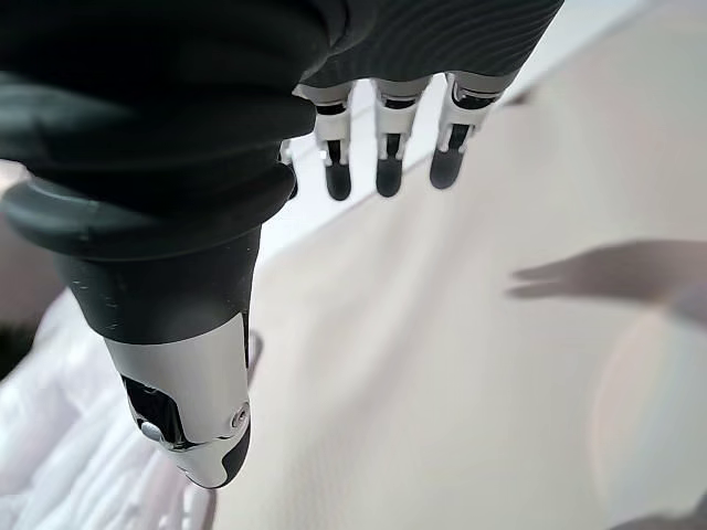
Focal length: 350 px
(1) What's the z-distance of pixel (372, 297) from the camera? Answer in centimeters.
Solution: 29 cm
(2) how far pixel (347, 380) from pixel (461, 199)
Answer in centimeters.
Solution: 21 cm
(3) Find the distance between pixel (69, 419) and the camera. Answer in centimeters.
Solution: 31 cm
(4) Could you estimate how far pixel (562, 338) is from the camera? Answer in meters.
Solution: 0.20 m
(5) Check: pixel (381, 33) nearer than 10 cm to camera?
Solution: yes
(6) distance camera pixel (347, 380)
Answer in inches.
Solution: 10 in
